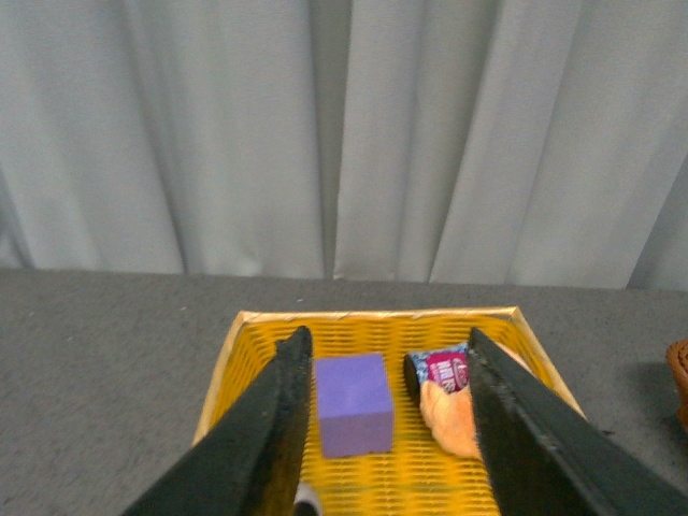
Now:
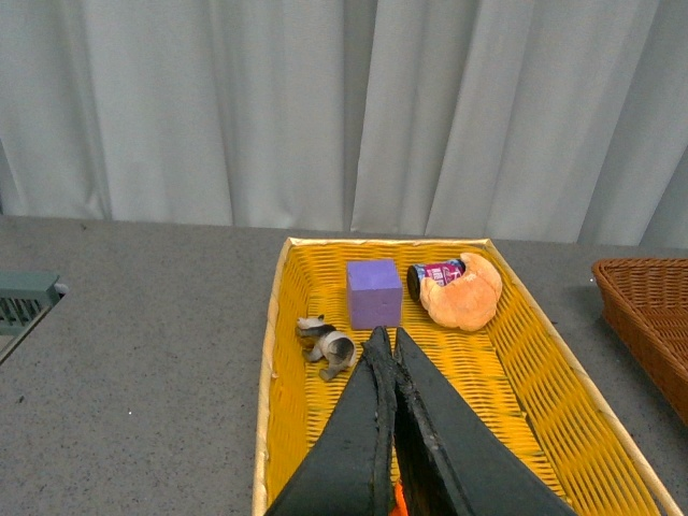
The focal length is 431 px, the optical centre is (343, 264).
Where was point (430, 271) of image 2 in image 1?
[435, 366]
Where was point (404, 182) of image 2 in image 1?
[402, 218]
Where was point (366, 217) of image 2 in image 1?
[352, 262]
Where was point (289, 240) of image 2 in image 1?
[241, 315]
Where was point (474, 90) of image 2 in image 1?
[498, 99]
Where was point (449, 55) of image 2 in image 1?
[462, 48]
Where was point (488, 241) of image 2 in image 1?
[516, 309]
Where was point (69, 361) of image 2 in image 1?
out of view
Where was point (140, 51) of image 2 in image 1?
[25, 52]
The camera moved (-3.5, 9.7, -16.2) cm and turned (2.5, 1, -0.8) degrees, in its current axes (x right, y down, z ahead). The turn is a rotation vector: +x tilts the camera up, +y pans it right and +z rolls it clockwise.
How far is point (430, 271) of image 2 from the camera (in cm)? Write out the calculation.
In image 1: (435, 366)
Lens distortion: small
With the camera's turn undone = (435, 366) rotated by (-2.5, -1, 0.8) degrees = (427, 387)
Shift in y = 387 - 271 = 116 px
Pixels from centre = 387 - 264 = 123 px
Depth = (focal length * move down - pixels from centre * move ahead) / shift = (431 * 9.7 - 123 * (-16.2)) / 116 = (4180.7 - (-1992.6)) / 116 = 6173.3 / 116 = 53.2 cm
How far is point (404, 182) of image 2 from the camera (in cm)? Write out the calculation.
In image 1: (402, 218)
Lens distortion: small
With the camera's turn undone = (402, 218) rotated by (-2.5, -1, 0.8) degrees = (395, 238)
Shift in y = 238 - 182 = 56 px
Pixels from centre = 238 - 264 = -26 px
Depth = (focal length * move down - pixels from centre * move ahead) / shift = (431 * 9.7 - (-26) * (-16.2)) / 56 = (4180.7 - 421.2) / 56 = 3759.5 / 56 = 67.1 cm
